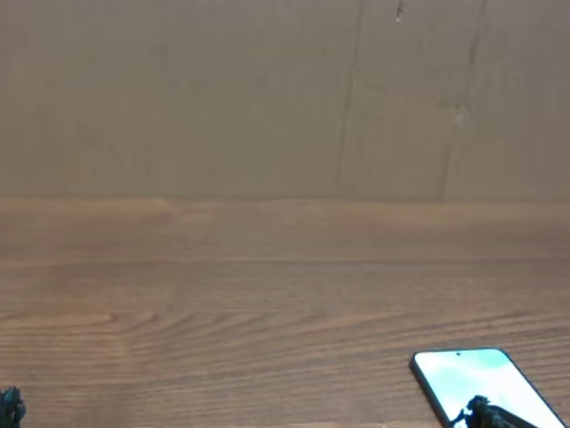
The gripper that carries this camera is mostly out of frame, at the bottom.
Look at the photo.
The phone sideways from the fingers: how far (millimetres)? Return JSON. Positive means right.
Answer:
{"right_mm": 152}
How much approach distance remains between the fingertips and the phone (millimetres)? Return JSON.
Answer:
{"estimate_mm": 195}
